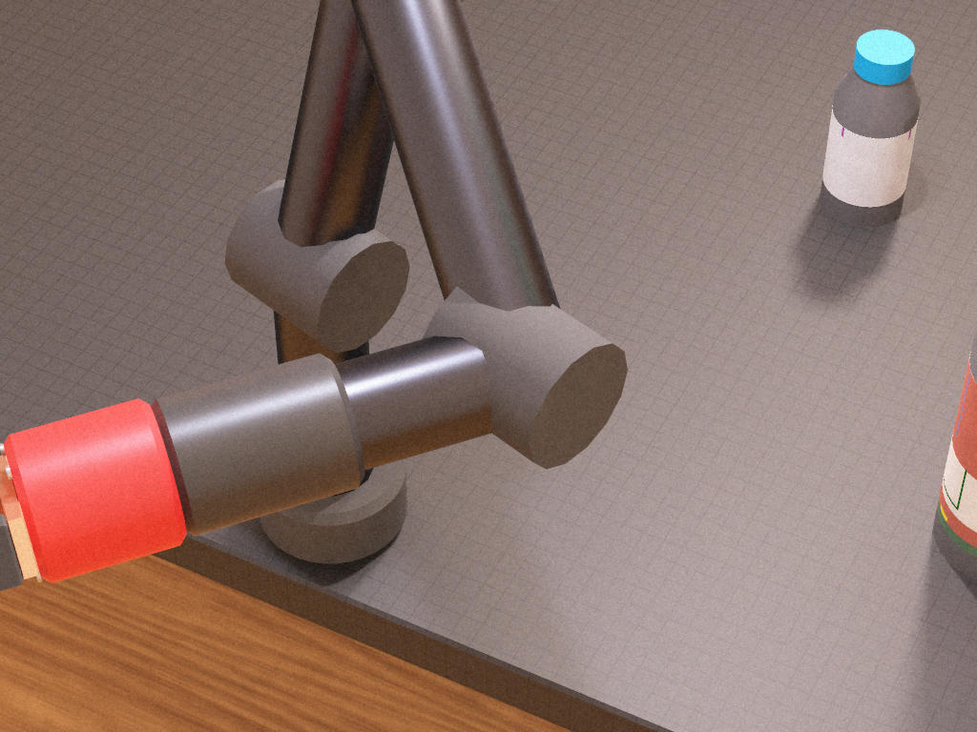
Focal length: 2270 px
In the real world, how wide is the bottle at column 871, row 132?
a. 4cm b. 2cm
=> a
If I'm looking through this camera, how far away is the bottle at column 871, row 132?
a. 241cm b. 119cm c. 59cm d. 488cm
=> b
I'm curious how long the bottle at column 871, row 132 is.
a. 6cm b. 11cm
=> b
